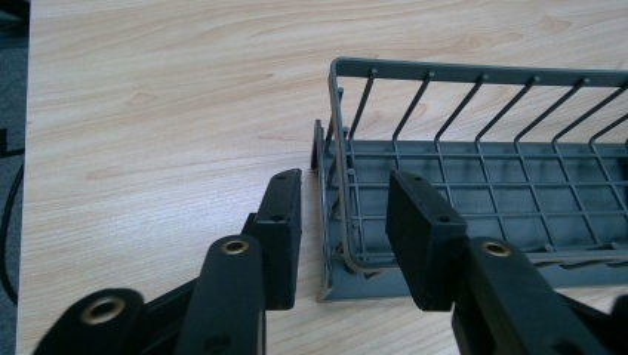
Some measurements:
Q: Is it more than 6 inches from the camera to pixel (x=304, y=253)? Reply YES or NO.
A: YES
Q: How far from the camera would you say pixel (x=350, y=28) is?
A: 11.9 inches
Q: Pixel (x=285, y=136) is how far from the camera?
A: 9.5 inches
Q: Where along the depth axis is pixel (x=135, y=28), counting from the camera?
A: 10.8 inches
